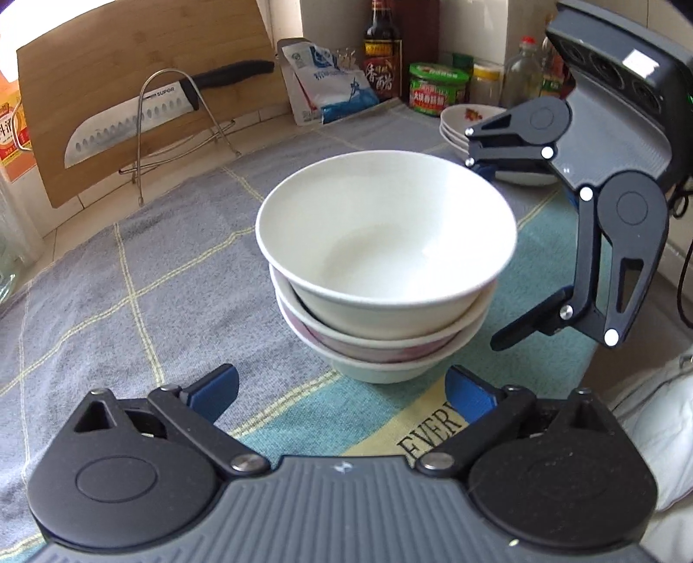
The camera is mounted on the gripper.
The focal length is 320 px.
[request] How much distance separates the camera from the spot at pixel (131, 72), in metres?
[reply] Roughly 0.262 m
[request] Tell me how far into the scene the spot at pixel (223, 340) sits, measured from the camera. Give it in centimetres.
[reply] Roughly 19.5 cm
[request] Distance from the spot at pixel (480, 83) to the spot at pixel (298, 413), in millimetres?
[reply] Roughly 564 mm
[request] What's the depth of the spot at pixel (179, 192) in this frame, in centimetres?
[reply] Roughly 33.8 cm
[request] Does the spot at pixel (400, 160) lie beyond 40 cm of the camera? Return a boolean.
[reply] False
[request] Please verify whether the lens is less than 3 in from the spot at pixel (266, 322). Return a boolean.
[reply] False
